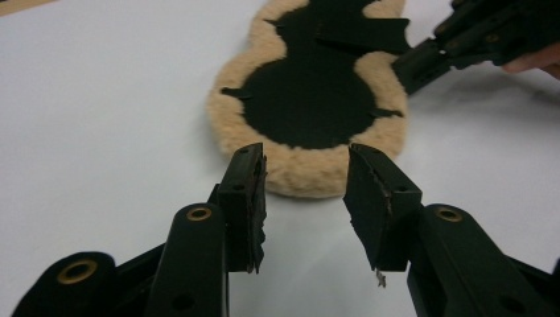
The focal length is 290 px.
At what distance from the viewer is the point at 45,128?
0.662 ft

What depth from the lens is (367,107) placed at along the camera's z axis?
0.610 ft

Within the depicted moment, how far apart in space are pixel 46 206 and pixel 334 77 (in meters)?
0.198

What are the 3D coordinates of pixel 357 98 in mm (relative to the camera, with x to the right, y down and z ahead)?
(51, -40, 191)

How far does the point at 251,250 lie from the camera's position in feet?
0.263

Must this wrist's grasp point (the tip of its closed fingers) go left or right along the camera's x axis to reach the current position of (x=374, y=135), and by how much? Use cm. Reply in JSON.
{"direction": "right", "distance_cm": 4.7}

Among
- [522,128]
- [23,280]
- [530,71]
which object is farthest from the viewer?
[530,71]

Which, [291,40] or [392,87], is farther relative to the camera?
[291,40]

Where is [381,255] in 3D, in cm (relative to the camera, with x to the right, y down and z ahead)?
(2.8, 2.7, 7.9)

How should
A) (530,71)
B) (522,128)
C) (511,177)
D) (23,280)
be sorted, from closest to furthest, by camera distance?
(23,280)
(511,177)
(522,128)
(530,71)

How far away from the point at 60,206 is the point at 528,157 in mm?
301

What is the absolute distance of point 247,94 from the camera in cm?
18.9

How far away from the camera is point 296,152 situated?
6.50 inches

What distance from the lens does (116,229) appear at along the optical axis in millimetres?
158

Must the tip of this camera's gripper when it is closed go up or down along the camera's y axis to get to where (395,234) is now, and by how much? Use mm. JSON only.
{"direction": "down", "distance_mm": 18}

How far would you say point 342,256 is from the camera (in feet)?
0.495

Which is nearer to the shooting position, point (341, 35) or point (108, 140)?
point (108, 140)

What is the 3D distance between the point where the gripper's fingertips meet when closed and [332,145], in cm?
6.1

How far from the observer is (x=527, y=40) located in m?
0.178

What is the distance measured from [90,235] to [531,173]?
0.273 metres

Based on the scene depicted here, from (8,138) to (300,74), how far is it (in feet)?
0.676

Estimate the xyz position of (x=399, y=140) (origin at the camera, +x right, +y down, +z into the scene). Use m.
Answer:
(0.073, -0.011, 0.174)

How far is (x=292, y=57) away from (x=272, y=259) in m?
0.144

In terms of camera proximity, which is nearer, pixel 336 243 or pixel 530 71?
pixel 336 243

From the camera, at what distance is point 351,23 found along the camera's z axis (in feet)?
0.785

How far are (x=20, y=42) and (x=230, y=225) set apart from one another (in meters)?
0.320

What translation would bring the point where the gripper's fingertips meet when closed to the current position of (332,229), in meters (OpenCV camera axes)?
(0.019, 0.037, 0.049)
